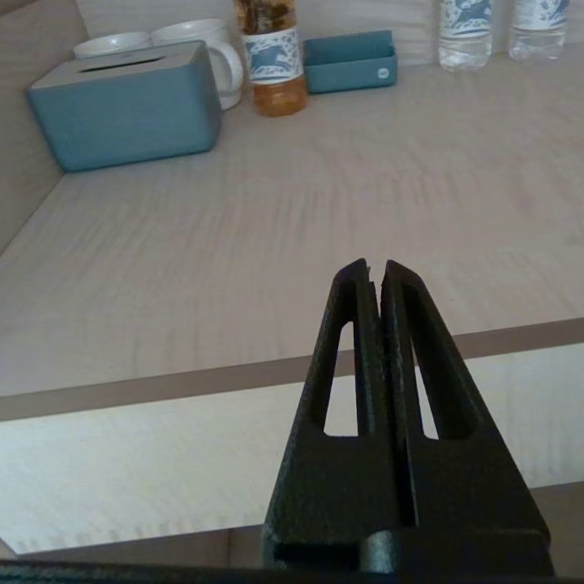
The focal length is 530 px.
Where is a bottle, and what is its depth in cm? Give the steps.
Position in the image: (274, 98)
Edge pixels: (247, 59), (300, 51)
Span in the image = √((300 − 247)² + (59 − 51)²) = 54 px
Actual span ≈ 5.7 cm
Distance from the camera = focal length × actual span / span in the image = 530 × 5.7 / 54 = 55.9 cm
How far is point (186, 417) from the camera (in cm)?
27.7
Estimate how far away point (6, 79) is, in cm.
44.4
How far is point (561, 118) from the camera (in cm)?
48.0
